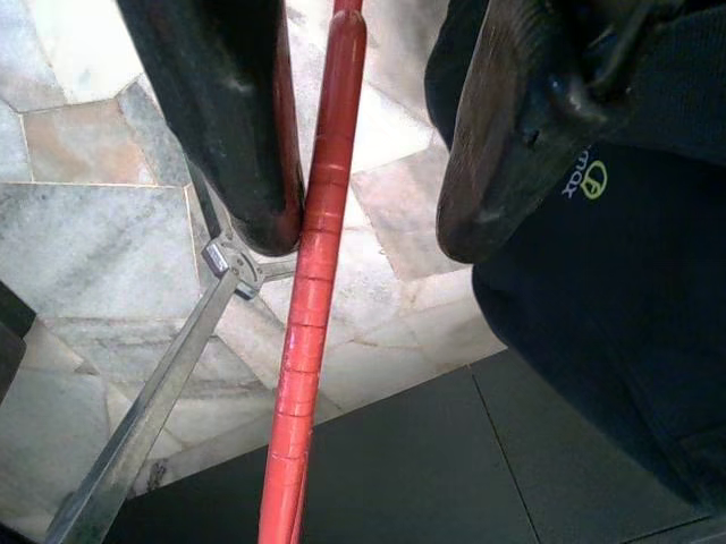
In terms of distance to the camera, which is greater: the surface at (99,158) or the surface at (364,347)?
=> The surface at (364,347)
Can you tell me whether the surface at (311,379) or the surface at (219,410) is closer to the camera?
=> The surface at (311,379)
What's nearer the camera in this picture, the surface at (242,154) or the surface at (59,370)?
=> The surface at (242,154)
